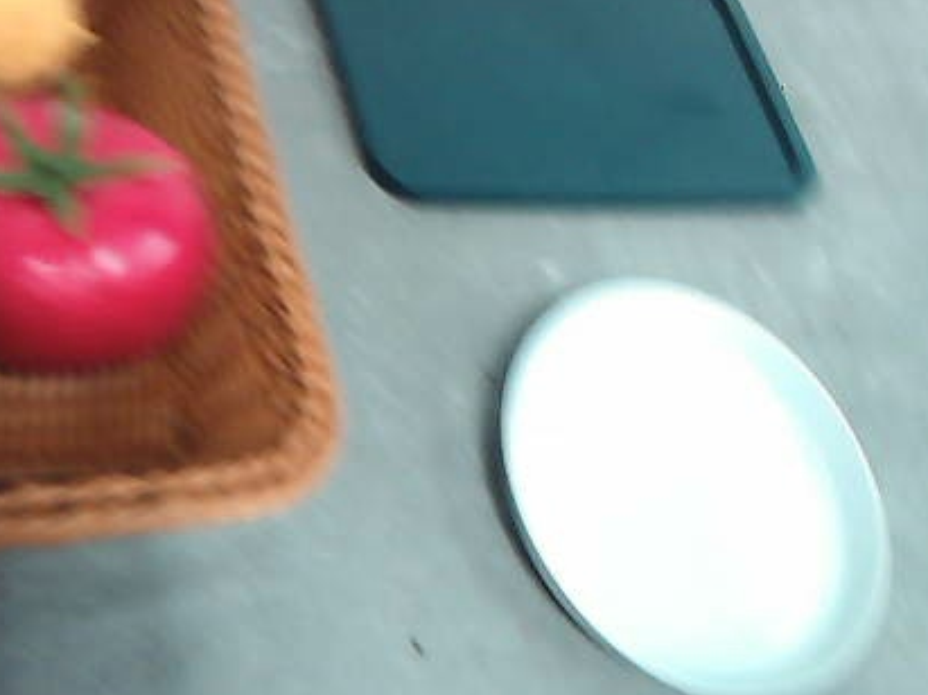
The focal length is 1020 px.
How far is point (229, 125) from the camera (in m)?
0.330
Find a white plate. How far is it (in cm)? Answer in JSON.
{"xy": [696, 488], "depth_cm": 43.6}
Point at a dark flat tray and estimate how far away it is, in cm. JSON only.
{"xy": [561, 75], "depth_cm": 50.4}
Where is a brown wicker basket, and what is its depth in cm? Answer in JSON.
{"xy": [256, 341], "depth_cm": 31.8}
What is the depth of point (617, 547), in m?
0.405
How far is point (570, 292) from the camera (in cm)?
45.4
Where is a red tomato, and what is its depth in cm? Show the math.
Location: (53, 258)
Edges: (31, 95), (83, 372)
Span in pixels = √((83 − 31)² + (372 − 95)²) = 282 px
True span ≈ 7.6 cm
Distance from the camera = focal length × true span ÷ span in pixels = 1020 × 7.6 ÷ 282 = 27.5 cm
